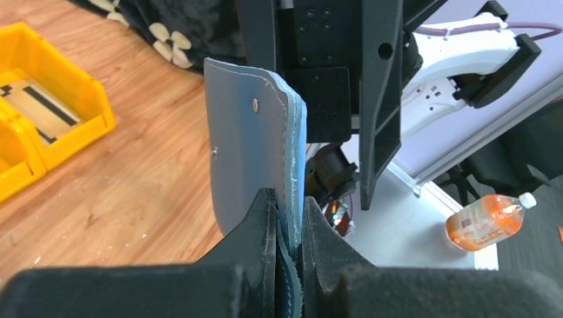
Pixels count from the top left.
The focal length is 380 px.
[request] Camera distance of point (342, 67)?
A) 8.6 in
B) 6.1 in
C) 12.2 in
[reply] A
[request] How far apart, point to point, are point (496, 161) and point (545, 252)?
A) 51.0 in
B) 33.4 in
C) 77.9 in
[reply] A
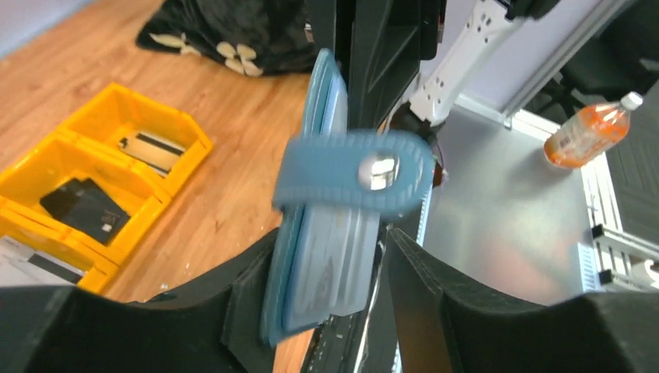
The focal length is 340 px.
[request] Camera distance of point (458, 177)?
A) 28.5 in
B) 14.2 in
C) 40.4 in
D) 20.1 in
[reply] A
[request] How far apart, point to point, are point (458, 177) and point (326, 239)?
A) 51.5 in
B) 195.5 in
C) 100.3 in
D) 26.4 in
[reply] D
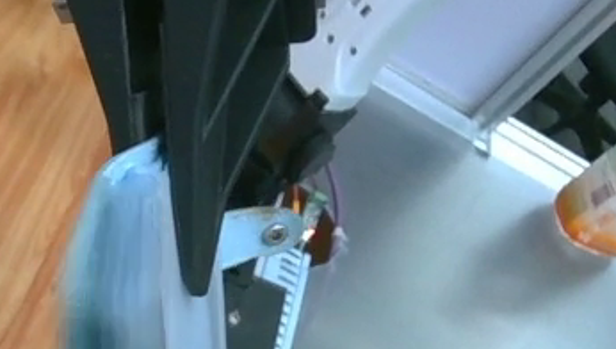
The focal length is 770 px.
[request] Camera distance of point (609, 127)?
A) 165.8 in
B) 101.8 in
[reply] B
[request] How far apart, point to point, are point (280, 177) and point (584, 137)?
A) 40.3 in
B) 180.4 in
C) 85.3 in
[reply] C
